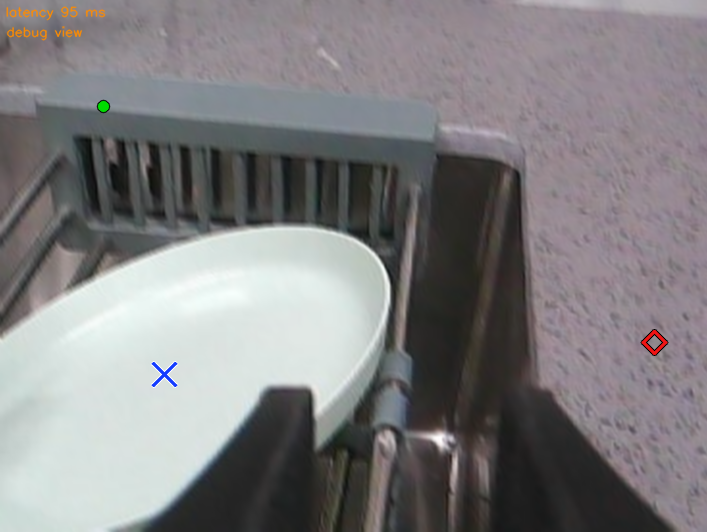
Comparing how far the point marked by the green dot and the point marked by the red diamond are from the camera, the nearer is the point marked by the red diamond.
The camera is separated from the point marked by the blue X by 39.6 centimetres.
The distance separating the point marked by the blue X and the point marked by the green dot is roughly 15.3 centimetres.
